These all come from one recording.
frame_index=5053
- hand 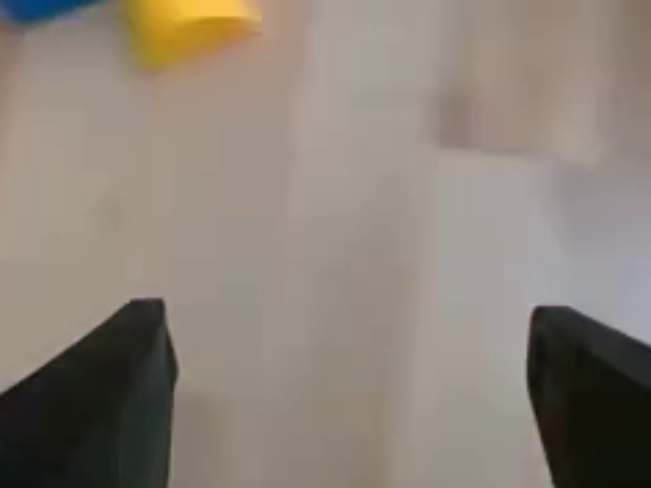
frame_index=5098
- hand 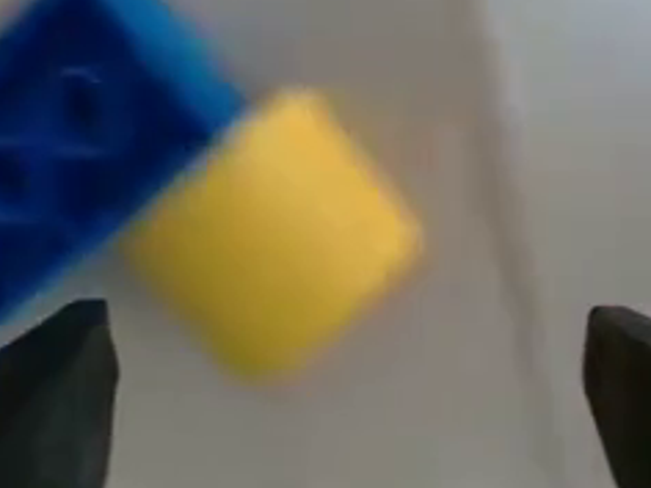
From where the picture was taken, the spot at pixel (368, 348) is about 15cm away.
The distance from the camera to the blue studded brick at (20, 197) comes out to 13cm.
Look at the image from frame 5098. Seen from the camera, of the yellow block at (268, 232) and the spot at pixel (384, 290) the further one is the spot at pixel (384, 290).
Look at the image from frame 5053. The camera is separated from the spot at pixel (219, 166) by 27cm.
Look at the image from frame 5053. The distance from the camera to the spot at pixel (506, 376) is 25cm.
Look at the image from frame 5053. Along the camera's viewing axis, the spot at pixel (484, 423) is 24cm out.
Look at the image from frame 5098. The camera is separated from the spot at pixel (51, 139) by 12cm.
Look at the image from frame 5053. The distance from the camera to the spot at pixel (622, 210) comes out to 25cm.
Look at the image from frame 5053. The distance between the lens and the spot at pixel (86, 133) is 28cm.
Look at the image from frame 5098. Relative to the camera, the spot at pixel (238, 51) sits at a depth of 14cm.
